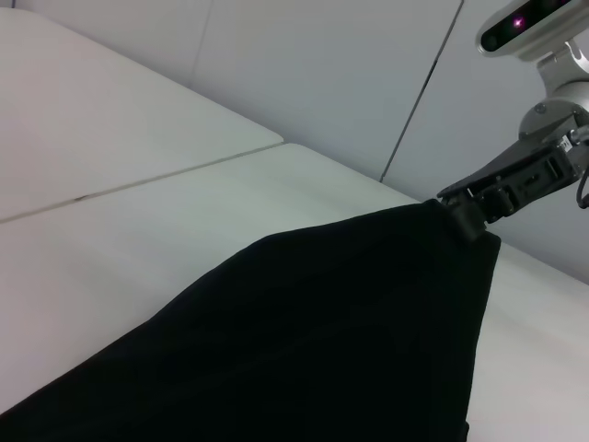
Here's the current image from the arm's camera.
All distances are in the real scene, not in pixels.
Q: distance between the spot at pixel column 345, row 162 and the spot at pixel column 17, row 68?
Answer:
48.8 cm.
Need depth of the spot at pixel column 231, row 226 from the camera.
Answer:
56.1 cm.
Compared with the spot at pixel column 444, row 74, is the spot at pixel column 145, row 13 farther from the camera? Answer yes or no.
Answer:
Yes.
